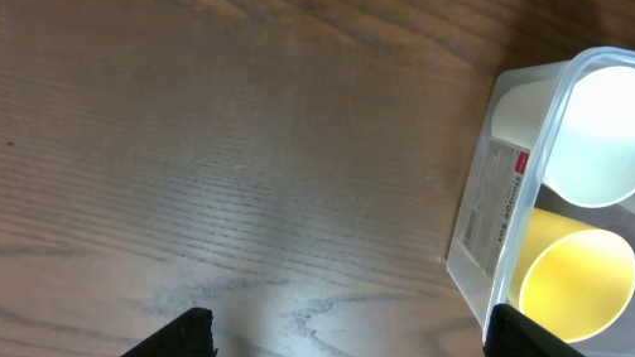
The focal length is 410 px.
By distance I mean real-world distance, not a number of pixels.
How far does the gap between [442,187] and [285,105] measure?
0.13 m

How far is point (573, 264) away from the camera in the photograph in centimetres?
25.6

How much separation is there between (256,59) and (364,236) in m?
0.15

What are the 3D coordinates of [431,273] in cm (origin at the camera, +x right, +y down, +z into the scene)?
(9.2, 7.6, 32.6)

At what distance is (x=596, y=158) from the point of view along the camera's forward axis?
0.724 ft

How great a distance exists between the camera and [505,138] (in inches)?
9.98

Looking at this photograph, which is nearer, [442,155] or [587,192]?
[587,192]

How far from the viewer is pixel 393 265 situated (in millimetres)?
322

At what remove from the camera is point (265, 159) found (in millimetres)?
294

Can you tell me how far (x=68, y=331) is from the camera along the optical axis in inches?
12.47

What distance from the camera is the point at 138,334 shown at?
321 millimetres

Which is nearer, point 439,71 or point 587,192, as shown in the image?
point 587,192

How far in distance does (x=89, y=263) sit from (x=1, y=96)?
0.12m

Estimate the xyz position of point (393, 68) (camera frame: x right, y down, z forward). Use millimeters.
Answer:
(53, -77, 284)

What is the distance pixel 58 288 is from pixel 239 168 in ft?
0.53

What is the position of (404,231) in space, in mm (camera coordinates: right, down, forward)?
(68, 41, 315)

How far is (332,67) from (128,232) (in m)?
0.19

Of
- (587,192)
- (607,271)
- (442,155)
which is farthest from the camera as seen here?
(442,155)

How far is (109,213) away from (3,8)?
141 mm

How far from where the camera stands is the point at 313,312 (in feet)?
1.07

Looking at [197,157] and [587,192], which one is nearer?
[587,192]

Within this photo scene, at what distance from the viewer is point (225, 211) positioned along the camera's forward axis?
30.2cm

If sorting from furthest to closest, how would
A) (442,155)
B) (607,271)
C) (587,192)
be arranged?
(442,155)
(607,271)
(587,192)
